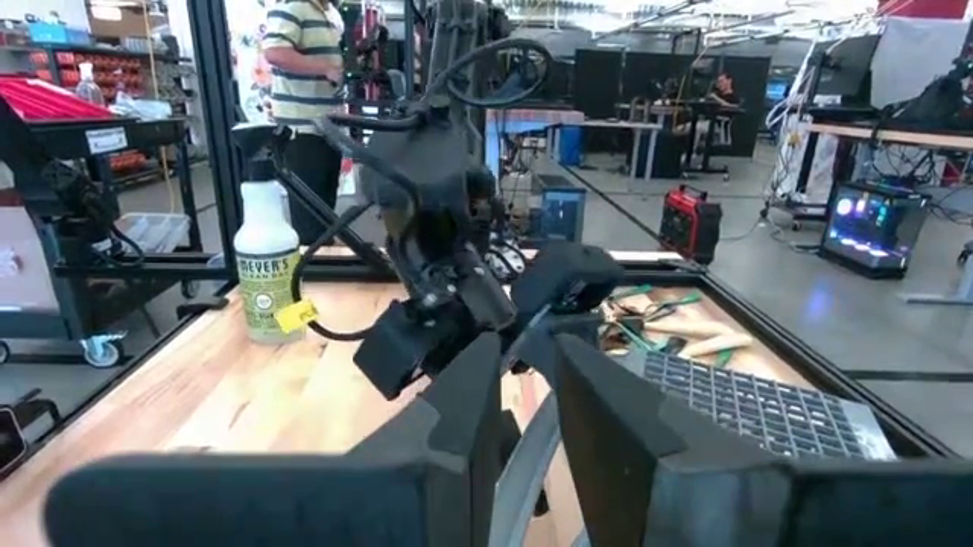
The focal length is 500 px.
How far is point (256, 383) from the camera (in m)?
0.50
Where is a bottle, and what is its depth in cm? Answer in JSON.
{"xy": [265, 240], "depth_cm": 53.3}
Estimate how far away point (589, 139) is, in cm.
534.0
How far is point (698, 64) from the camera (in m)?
4.89
